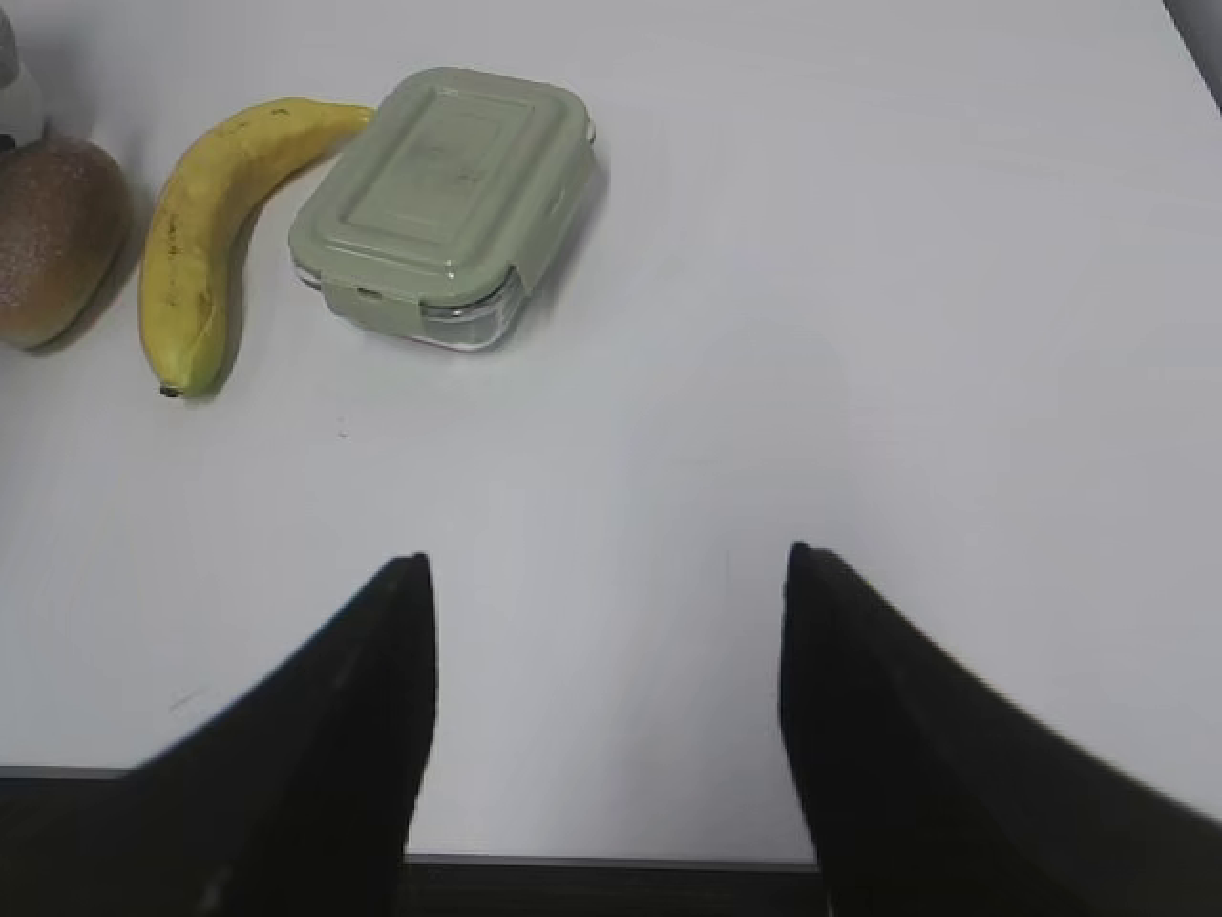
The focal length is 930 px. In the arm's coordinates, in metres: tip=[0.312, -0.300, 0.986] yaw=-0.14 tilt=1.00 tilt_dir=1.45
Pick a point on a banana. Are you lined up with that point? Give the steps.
Banana: at (249, 153)
Going straight down, the gripper lands at: (621, 874)
Offset right in the picture ~ -0.179 m
Offset up in the picture ~ 0.331 m
Picture right, in the arm's axes = (cos(yaw), sin(yaw)) = (cos(-0.14), sin(-0.14)) = (0.990, -0.140)
Picture up, in the arm's axes = (-sin(yaw), cos(yaw)) = (0.140, 0.990)
Move = offset right * picture right + offset up * picture up = -0.179 * (0.990, -0.140) + 0.331 * (0.140, 0.990) = (-0.131, 0.353) m
Goal = tip + move = (0.312, -0.300) + (-0.131, 0.353) = (0.181, 0.053) m
Length of the move = sqrt((-0.131)**2 + 0.353**2) = 0.377 m
Lined up (within 0.02 m)? 0.377 >= 0.02, so no
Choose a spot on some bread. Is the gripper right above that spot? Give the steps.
Bread: at (65, 205)
Going straight down, the gripper lands at: (621, 874)
Offset right in the picture ~ -0.244 m
Offset up in the picture ~ 0.276 m
Picture right, in the arm's axes = (cos(yaw), sin(yaw)) = (cos(-0.14), sin(-0.14)) = (0.990, -0.140)
Picture up, in the arm's axes = (-sin(yaw), cos(yaw)) = (0.140, 0.990)
Move = offset right * picture right + offset up * picture up = -0.244 * (0.990, -0.140) + 0.276 * (0.140, 0.990) = (-0.203, 0.307) m
Goal = tip + move = (0.312, -0.300) + (-0.203, 0.307) = (0.109, 0.007) m
Length of the move = sqrt((-0.203)**2 + 0.307**2) = 0.368 m
Lined up (within 0.02 m)? 0.368 >= 0.02, so no
